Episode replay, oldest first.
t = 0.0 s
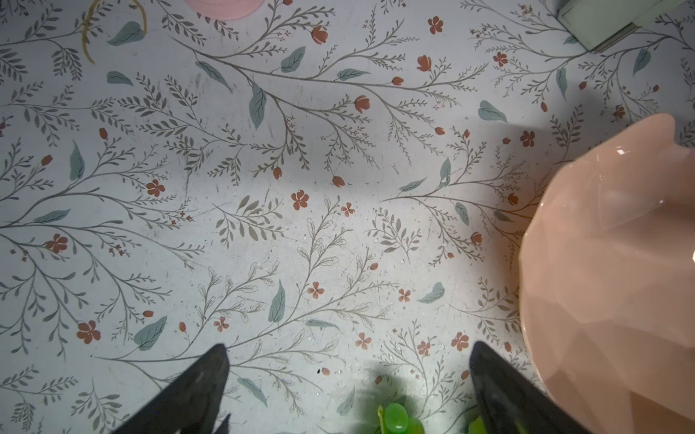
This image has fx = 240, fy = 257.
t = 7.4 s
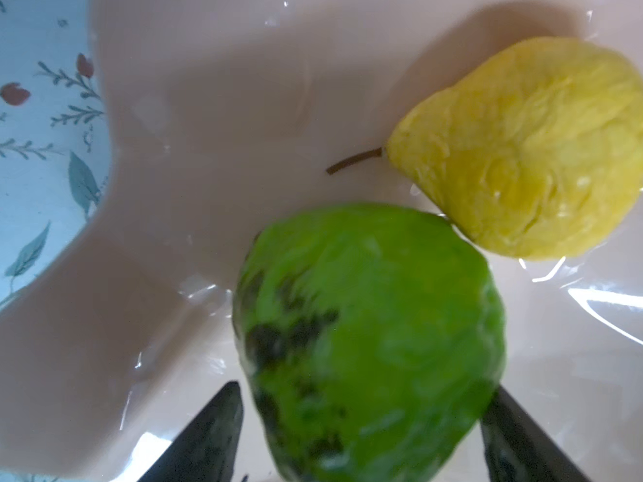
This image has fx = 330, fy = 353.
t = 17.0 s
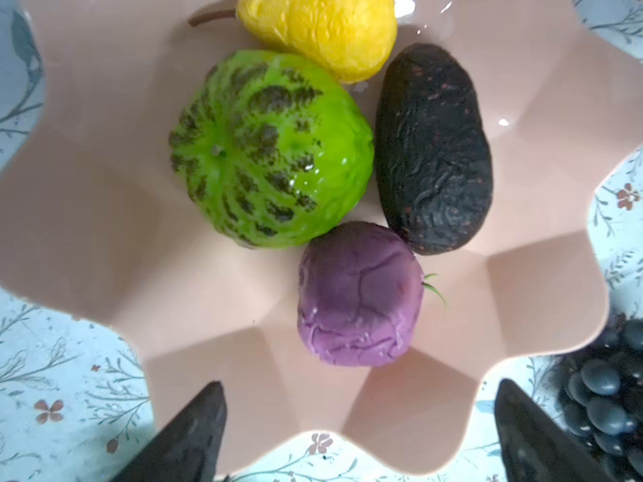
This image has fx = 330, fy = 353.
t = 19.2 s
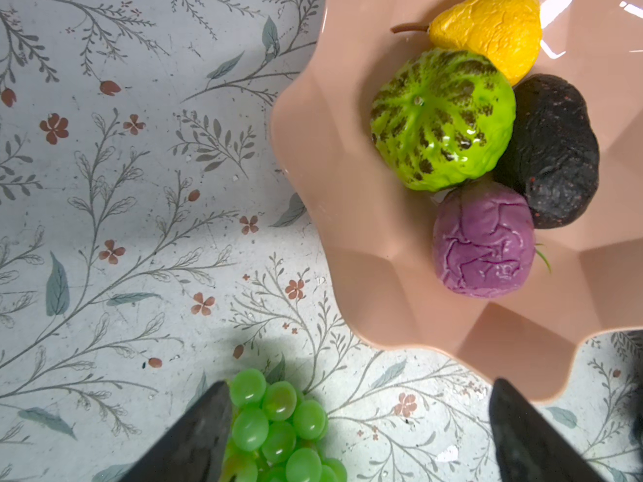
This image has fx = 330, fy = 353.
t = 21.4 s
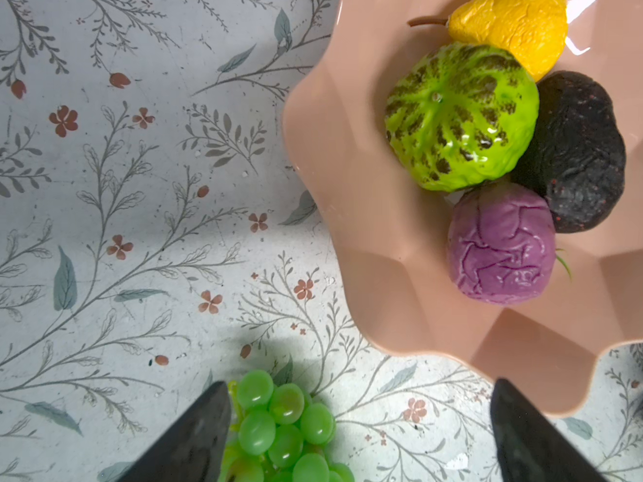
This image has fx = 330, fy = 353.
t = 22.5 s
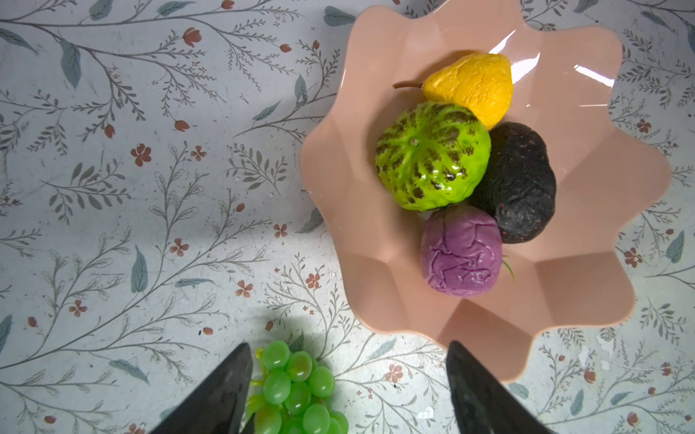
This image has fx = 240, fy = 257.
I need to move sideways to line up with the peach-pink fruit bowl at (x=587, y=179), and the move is 197 mm to the right.
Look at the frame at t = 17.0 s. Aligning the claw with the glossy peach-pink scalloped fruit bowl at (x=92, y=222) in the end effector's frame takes 97 mm to the left and 30 mm up.
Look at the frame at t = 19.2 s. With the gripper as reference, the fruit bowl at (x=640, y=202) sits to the right.
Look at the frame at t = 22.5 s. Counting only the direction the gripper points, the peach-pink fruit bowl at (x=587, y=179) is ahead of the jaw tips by 125 mm.
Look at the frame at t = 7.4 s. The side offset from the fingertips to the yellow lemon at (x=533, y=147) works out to 44 mm to the right.
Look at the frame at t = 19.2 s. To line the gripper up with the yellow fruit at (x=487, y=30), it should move 72 mm to the right and 90 mm up.
